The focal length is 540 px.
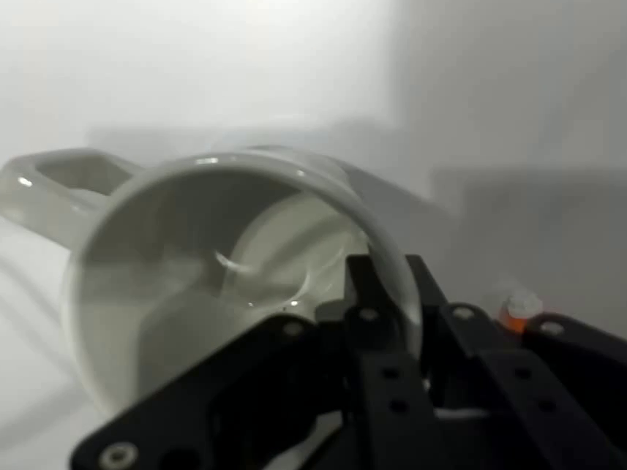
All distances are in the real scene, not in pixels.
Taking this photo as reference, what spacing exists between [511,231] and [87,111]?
19.7 centimetres

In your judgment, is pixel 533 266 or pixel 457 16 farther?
pixel 533 266

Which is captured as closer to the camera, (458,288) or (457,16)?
(457,16)

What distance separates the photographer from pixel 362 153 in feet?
0.78

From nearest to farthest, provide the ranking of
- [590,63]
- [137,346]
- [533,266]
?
[137,346], [590,63], [533,266]

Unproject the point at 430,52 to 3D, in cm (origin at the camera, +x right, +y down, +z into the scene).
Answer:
(4.9, -7.7, 22.8)

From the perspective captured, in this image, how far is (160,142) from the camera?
22.5 cm

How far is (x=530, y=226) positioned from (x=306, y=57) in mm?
131

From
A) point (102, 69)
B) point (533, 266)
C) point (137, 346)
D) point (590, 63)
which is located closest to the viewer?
point (137, 346)

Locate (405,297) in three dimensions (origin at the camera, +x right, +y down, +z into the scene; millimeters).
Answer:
(23, 16, 138)

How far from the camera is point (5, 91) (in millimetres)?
212

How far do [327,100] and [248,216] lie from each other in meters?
0.06

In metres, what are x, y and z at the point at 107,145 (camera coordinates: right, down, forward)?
(-0.087, -0.038, 0.223)

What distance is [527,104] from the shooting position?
0.24m

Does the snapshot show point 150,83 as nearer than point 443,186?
Yes

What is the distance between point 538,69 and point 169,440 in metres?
0.22

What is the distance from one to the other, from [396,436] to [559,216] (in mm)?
208

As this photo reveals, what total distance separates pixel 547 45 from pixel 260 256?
0.15 m

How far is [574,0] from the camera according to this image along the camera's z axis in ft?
0.75

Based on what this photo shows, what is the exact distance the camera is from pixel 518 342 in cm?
12.8

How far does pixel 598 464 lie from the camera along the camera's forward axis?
0.08 metres

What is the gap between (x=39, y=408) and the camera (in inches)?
10.03

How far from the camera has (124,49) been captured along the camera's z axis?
0.21m
